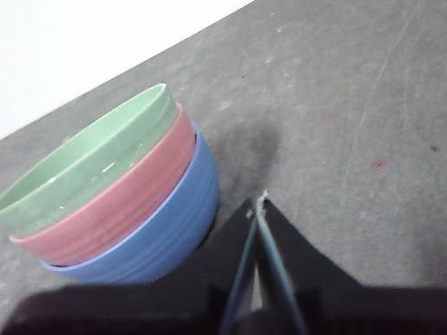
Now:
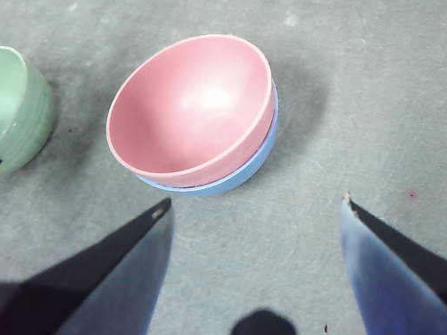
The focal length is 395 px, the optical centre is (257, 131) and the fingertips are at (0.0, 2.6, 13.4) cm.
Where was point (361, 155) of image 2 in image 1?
[315, 159]
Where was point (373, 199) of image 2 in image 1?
[341, 187]
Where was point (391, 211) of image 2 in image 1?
[364, 189]
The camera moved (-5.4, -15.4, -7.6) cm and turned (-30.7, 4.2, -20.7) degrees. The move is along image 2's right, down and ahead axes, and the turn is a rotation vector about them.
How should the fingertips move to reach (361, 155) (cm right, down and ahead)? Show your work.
Same point in image 1: (315, 159)
Lens distortion: small
With the camera's turn undone = (315, 159) rotated by (30.7, -4.2, 20.7) degrees = (316, -45)
Parallax in y = -45 − 155 = -200 px
Pixels from centre = -45 − 131 = -176 px
Depth = (focal length × move down − pixels from centre × move ahead) / parallax = (395 × (-15.4) − (-176) × (-7.6)) / (-200) = (-6083 − 1337.6) / (-200) = -7420.6 / (-200) = 37.1 cm
Right of the camera = (x − centre x) × depth / focal length = (361 − 257) × 37.1 / 395 = 9.8 cm
Down from the camera = (y − centre y) × depth / focal length = (155 − 131) × 37.1 / 395 = 2.3 cm
From the fingertips = (right, down, depth) − fingertips = (9.8, 2.3, 37.1) − (0.0, 2.6, 13.4) = (9.8, -0.3, 23.7) cm
Is that point where the fingertips would close? no
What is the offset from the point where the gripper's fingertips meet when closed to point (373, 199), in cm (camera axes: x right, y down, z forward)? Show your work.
Same point in image 1: (341, 187)
Lens distortion: small
With the camera's turn undone = (341, 187) rotated by (30.7, -4.2, 20.7) degrees = (328, -5)
Parallax in y = -5 − 199 = -204 px
Pixels from centre = -5 − 131 = -136 px
Depth = (focal length × move down − pixels from centre × move ahead) / parallax = (395 × (-15.4) − (-136) × (-7.6)) / (-204) = (-6083 − 1033.6) / (-204) = -7116.6 / (-204) = 34.9 cm
Right of the camera = (x − centre x) × depth / focal length = (373 − 257) × 34.9 / 395 = 10.2 cm
Down from the camera = (y − centre y) × depth / focal length = (199 − 131) × 34.9 / 395 = 6.0 cm
From the fingertips = (right, down, depth) − fingertips = (10.2, 6.0, 34.9) − (0.0, 2.6, 13.4) = (10.2, 3.4, 21.5) cm
Is that point where the fingertips would close? no
